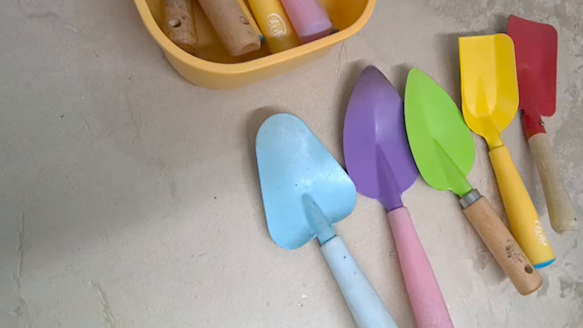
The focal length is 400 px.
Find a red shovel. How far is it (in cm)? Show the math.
Position in the image: (535, 36)
Endpoints: (531, 21), (563, 231)
Size in the image = sqrt((563 - 531)**2 + (231 - 21)**2) = 212 px
True size ~ 20.0 cm
Distance = focal length * true size / size in the image = 400 * 20.0 / 212 = 37.7 cm
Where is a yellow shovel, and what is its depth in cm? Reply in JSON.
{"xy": [488, 68], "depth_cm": 37.3}
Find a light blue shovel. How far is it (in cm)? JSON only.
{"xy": [306, 184], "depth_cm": 29.7}
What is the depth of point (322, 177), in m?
0.30
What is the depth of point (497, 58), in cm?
37.7
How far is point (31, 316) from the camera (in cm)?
23.4
